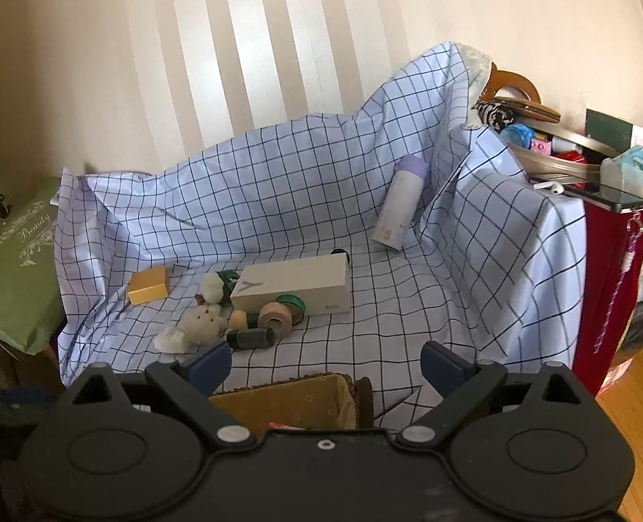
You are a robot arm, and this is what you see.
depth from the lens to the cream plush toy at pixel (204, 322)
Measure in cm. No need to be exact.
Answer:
43 cm.
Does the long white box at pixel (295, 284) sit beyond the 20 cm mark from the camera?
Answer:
Yes.
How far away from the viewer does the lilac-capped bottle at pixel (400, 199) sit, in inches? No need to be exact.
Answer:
22 in.
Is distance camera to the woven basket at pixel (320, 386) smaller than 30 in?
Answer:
Yes.
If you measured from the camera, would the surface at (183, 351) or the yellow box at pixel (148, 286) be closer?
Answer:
The surface at (183, 351).
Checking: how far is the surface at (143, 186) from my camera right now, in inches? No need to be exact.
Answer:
25 in.
